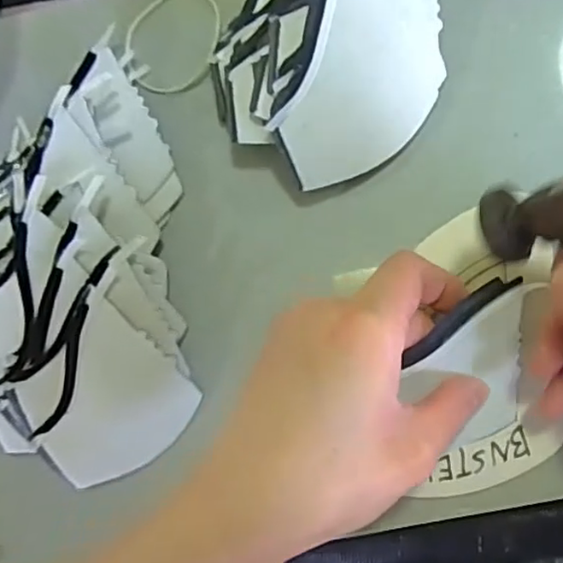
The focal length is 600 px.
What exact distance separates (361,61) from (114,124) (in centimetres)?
12.3

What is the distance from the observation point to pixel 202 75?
309mm

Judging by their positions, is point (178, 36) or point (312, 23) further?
point (178, 36)

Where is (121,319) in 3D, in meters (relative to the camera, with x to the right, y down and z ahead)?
(-0.064, 0.016, 0.290)

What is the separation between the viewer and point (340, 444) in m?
0.199

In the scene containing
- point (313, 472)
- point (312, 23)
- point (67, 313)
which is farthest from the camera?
point (67, 313)

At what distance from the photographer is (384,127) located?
0.876 ft

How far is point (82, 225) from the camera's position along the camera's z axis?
11.17 inches

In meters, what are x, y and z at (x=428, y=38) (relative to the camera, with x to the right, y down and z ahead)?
(0.068, -0.110, 0.260)

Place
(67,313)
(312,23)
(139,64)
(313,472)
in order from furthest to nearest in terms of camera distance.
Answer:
(139,64), (67,313), (312,23), (313,472)

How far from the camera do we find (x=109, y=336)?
290mm

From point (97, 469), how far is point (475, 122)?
242 mm

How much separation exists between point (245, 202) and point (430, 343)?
0.390 feet

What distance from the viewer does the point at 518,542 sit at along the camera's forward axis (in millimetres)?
282

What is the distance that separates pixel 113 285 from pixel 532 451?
0.647 feet

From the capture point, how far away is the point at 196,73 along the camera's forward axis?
0.310 metres

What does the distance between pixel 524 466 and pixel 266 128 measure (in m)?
0.189

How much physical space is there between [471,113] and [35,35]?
23.0 cm

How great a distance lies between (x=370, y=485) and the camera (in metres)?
0.206

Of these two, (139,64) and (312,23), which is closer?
(312,23)

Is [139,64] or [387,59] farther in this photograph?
[139,64]

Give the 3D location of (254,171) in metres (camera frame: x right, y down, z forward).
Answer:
(-0.009, -0.054, 0.302)

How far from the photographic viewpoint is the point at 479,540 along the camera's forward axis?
28.9cm
